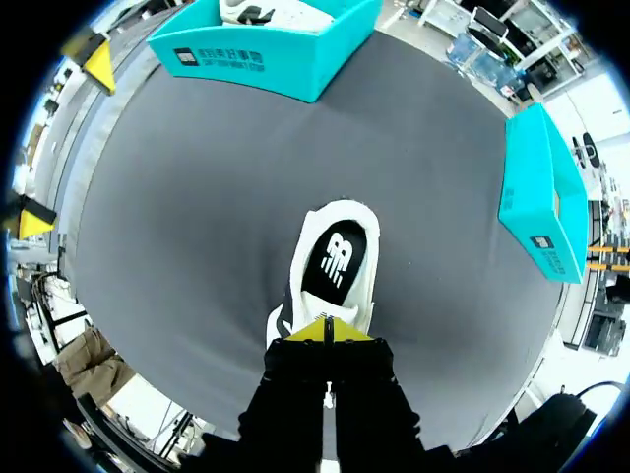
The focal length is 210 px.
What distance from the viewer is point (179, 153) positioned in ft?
0.833

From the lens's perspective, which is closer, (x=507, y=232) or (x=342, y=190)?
(x=342, y=190)

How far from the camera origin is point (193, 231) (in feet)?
0.854

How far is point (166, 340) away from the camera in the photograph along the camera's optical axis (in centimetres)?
25.3

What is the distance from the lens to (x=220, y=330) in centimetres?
26.5

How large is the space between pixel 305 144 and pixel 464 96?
391mm

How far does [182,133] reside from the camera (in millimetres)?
253

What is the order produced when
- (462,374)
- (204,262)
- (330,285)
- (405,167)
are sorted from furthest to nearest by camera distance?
1. (462,374)
2. (405,167)
3. (204,262)
4. (330,285)

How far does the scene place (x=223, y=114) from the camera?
0.260 meters

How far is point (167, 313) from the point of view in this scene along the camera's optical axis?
25.5 centimetres

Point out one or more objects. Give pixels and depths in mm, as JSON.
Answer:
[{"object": "black insole", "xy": [335, 257], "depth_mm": 233}]

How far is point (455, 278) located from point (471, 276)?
0.041m

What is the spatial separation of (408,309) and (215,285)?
0.964 feet

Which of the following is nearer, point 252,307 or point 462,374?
point 252,307

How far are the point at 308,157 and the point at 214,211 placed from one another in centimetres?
15.7

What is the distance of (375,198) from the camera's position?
28.6 cm

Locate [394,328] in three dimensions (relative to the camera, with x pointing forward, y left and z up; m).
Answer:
(0.293, -0.099, -0.134)

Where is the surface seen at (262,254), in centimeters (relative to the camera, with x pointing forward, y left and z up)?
(27.2, 9.3, -1.7)
